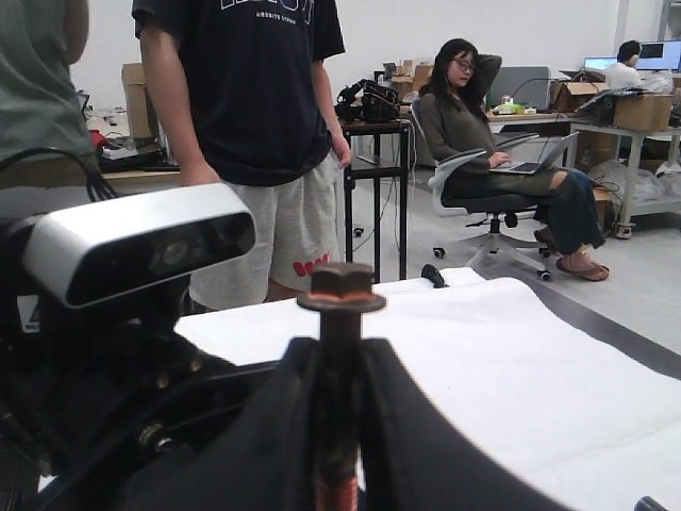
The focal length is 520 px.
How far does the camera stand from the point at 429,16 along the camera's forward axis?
14.475ft

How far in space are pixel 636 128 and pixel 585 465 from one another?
3231 mm

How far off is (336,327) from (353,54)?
450.4 centimetres

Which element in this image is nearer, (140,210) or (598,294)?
(140,210)

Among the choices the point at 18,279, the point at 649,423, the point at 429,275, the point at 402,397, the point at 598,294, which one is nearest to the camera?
the point at 402,397

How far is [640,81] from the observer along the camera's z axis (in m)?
3.418

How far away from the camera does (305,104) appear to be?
3.971ft

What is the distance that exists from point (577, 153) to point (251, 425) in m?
3.844

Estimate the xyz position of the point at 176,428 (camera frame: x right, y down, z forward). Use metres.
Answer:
(-0.055, 0.066, 0.176)

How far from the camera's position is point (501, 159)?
2.617 meters

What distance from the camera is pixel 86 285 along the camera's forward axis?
0.163 metres

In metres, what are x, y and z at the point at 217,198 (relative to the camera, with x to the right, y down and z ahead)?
(-0.046, -0.013, 0.198)

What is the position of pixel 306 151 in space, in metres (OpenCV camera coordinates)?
(-0.078, -0.191, 1.235)

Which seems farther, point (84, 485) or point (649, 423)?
point (649, 423)

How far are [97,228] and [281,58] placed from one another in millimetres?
1037

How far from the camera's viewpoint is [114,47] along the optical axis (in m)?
3.795

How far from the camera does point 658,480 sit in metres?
0.417

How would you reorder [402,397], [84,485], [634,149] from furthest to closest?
[634,149] > [84,485] > [402,397]

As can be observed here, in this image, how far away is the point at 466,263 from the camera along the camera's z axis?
9.468 feet

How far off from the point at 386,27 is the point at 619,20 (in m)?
2.147

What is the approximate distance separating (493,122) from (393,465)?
349.7cm

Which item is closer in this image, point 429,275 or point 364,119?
point 429,275

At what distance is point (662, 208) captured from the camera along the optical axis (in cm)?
340.1
